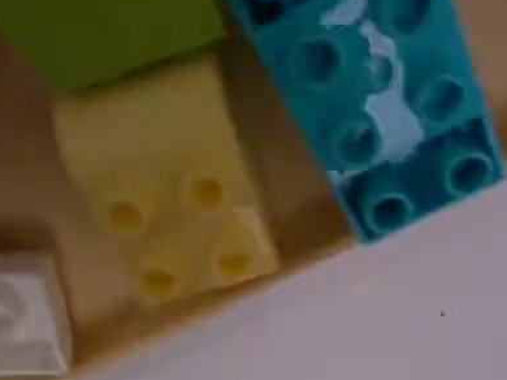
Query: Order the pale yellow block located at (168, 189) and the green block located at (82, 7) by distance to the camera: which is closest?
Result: the green block
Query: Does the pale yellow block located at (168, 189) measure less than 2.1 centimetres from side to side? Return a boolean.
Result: false
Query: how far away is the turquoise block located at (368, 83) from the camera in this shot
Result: 9 centimetres
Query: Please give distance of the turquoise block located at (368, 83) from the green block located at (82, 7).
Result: 5 centimetres
